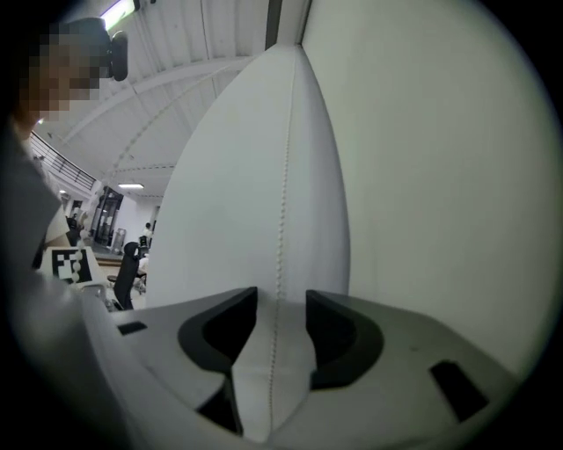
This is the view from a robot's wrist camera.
(1) What's the depth to the point at [197, 120]?
Solution: ~1.34 metres
(2) Checking: how far is the point at [183, 118] from the point at [174, 119]?
Solution: ~0.16 metres
(3) Estimate depth: the point at [183, 118].
Solution: ~1.26 metres
(4) Report the depth value at the point at [174, 119].
Solution: ~1.24 metres
